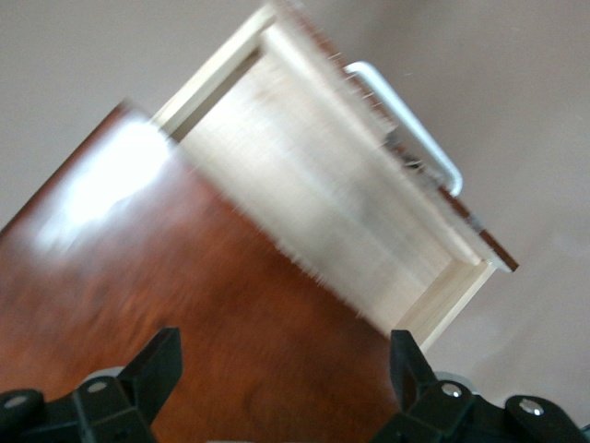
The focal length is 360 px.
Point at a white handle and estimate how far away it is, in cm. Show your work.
Location: (380, 89)
Opposite edges: (355, 62), (461, 187)
Apparent span = √((461 − 355)² + (187 − 62)²) = 164 px
Actual span ≈ 16.0 cm
Distance from the camera = focal length × actual span / apparent span = 360 × 16.0 / 164 = 35.1 cm
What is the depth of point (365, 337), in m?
0.300
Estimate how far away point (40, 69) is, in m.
0.401
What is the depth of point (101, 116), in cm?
42.0
